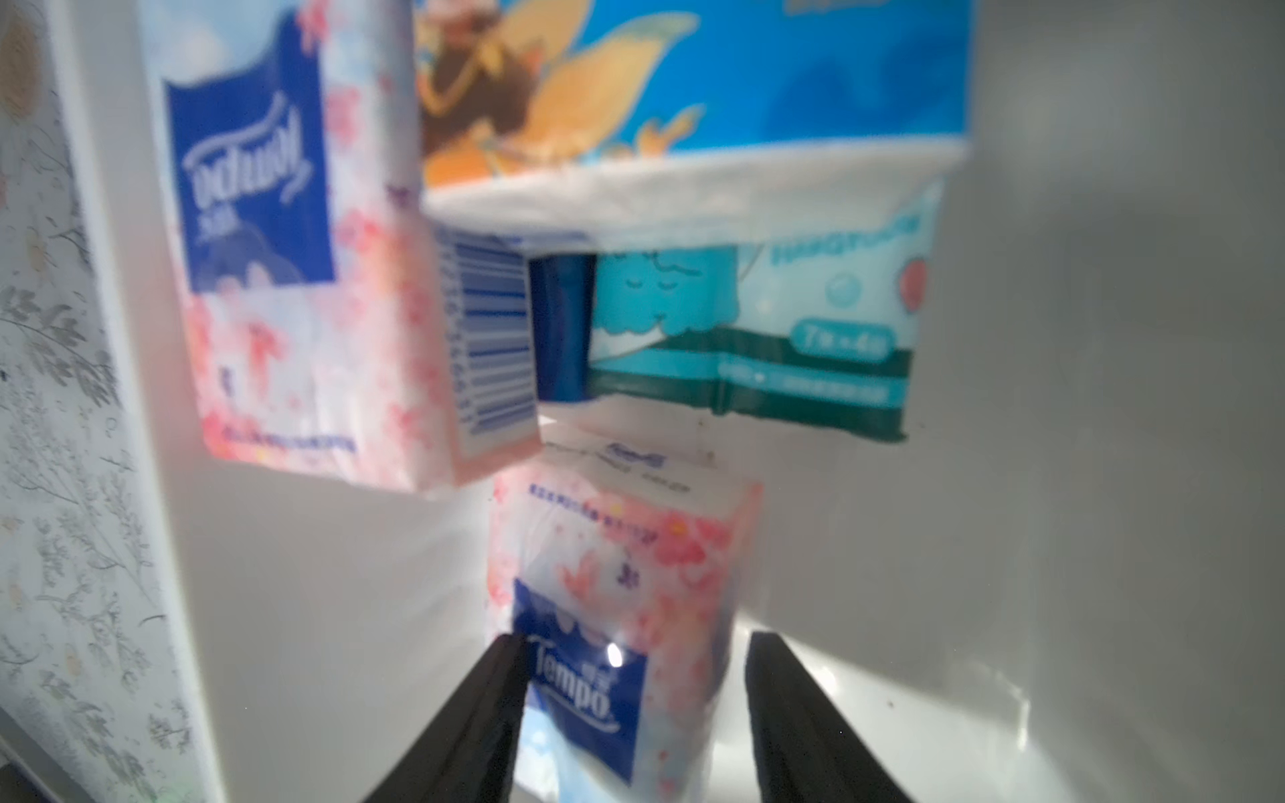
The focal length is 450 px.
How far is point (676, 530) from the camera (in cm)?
7.6
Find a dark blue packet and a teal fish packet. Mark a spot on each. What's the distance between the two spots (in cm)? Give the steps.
Dark blue packet: at (559, 274), depth ≈ 7.4 cm
Teal fish packet: at (774, 330), depth ≈ 6.7 cm
Offset in the image plane ≈ 3.5 cm
Depth offset = 7.4 - 6.7 = 0.7 cm
Straight-line distance = √(offset in the image plane² + depth offset²) = √(3.5² + 0.7²) = 3.6 cm
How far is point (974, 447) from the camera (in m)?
0.09
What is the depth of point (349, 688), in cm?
9.9
